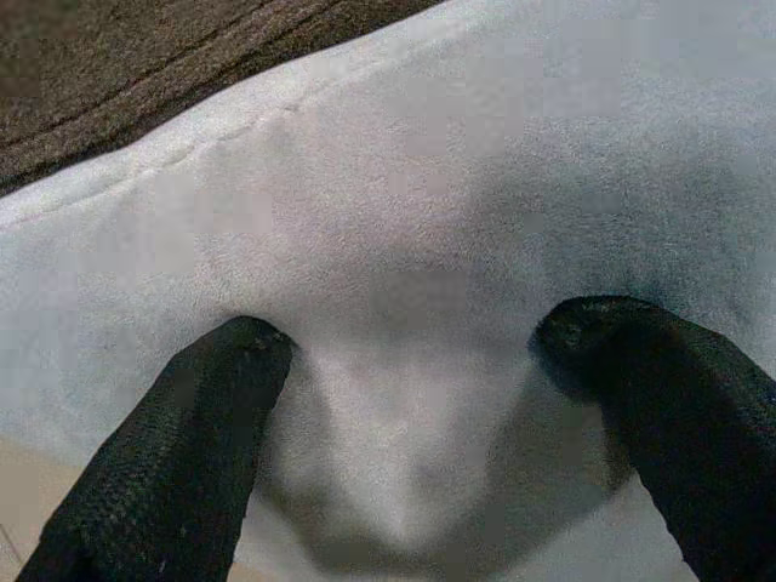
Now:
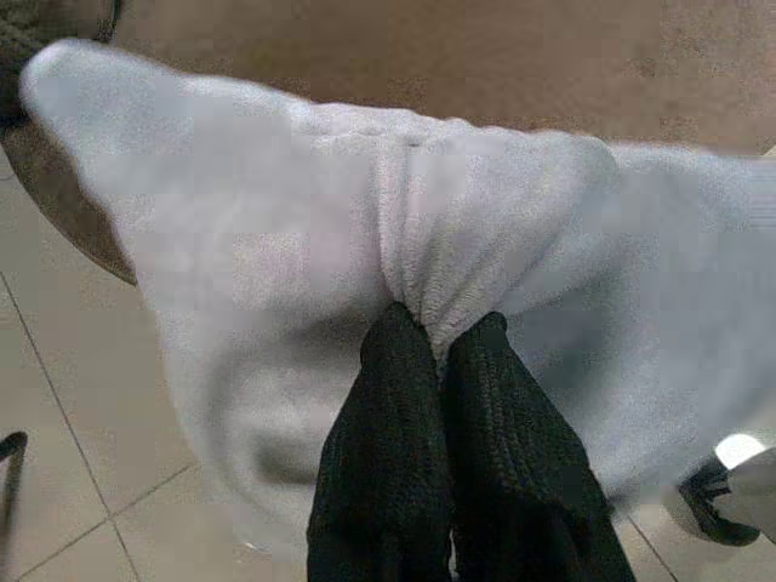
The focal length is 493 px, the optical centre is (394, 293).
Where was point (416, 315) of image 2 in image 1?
moved
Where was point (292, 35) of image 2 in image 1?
out of view
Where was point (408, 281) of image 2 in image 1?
moved
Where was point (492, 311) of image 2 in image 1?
moved
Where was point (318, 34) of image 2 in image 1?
out of view
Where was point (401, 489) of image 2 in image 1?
on the gripper
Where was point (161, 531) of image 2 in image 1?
out of view
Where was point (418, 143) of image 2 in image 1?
moved
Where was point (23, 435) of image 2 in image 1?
out of view
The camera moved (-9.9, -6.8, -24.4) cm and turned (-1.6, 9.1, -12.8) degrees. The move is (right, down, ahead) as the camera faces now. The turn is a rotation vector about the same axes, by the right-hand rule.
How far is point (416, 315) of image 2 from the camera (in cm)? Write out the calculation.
Same point in image 1: it moved, so can't triangulate
Estimated depth ≈ 8.5 cm
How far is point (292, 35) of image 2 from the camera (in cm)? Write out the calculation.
Same point in image 1: out of view, so can't triangulate
Estimated depth ≈ 33.3 cm
